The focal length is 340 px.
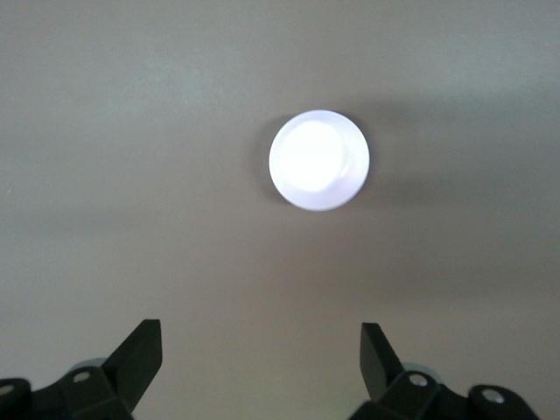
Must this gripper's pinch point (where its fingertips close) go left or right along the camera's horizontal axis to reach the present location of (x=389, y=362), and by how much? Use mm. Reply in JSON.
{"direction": "right", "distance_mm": 47}

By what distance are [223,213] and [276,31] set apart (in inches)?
9.33

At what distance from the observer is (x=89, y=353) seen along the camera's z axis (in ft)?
1.771

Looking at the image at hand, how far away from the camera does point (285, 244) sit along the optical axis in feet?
1.563

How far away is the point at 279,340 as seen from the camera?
52.4 centimetres

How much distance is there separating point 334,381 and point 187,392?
24.3 centimetres

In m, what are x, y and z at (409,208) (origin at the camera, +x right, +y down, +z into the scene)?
(0.171, -0.007, 0.456)

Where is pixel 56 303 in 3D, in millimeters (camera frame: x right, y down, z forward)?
(-345, 136, 513)

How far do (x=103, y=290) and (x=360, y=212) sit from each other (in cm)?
39.5

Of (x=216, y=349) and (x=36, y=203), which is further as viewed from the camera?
(x=216, y=349)

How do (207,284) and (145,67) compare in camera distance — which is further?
(207,284)

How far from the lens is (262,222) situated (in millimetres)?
467

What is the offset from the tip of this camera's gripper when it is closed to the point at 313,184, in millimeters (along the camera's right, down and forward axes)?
(49, -99, 262)

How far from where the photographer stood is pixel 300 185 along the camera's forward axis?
426 mm

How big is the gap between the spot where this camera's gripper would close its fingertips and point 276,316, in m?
0.358

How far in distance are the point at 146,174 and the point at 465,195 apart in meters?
0.424

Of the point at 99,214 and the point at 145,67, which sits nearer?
the point at 145,67

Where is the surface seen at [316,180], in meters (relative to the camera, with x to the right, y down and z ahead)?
(0.042, -0.041, 0.426)

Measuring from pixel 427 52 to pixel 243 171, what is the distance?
0.870ft

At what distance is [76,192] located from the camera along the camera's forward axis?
459 millimetres

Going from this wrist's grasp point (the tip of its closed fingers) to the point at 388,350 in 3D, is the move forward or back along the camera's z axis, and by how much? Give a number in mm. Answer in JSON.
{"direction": "back", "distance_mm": 40}

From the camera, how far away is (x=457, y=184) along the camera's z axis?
1.457 feet

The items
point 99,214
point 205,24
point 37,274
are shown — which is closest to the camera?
point 205,24

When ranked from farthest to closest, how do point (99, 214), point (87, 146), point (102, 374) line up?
point (99, 214) > point (87, 146) > point (102, 374)

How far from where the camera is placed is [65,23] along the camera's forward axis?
396 mm

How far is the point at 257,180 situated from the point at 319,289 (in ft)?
0.599

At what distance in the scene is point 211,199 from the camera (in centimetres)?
45.9
